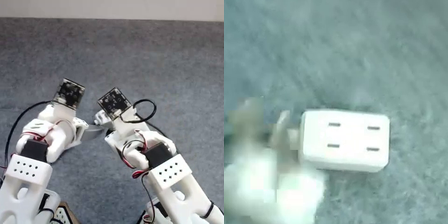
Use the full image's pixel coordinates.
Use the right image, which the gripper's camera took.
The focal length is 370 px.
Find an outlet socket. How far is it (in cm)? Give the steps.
Location: (345, 141)
Opposite edges: (336, 170), (341, 111)
Apparent span = √((341 − 336)² + (170 − 111)²) = 59 px
Real span ≈ 3.2 cm
Depth = focal length × real span ÷ apparent span = 370 × 3.2 ÷ 59 = 20.1 cm
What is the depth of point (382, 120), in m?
0.205
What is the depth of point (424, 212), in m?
0.213
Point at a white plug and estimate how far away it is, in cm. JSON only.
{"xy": [274, 193], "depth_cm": 10.2}
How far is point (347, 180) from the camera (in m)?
0.211
